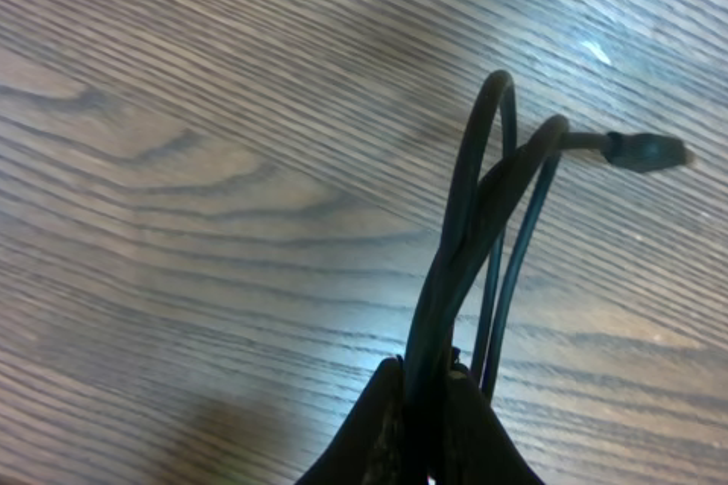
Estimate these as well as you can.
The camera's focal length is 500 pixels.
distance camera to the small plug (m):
0.18
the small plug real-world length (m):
0.03
